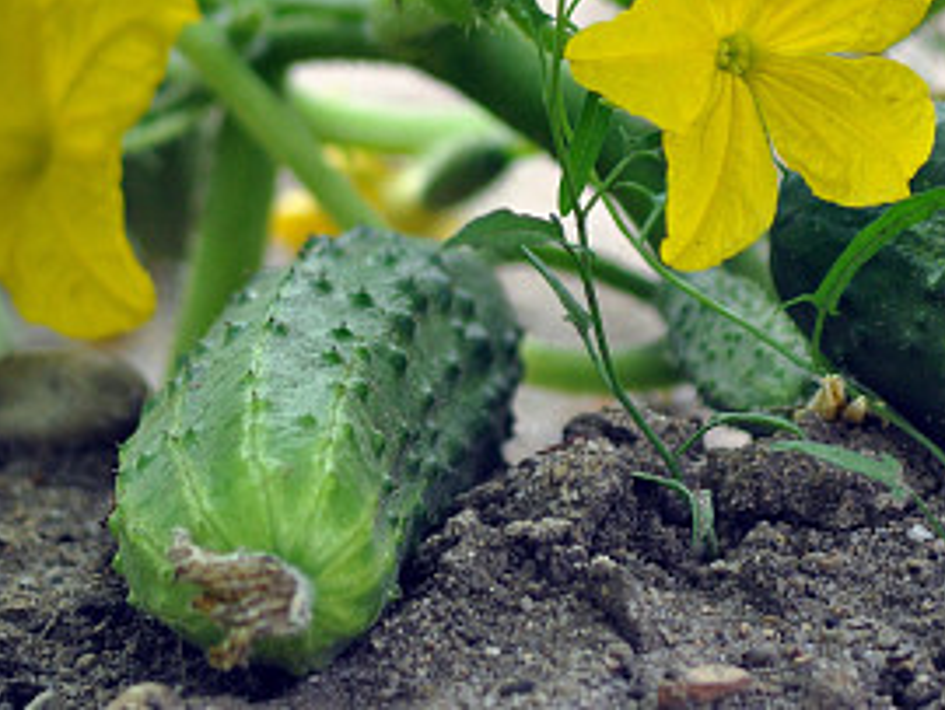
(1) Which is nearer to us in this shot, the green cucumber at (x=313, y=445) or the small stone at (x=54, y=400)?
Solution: the green cucumber
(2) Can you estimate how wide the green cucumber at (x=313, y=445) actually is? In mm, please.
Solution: 34mm
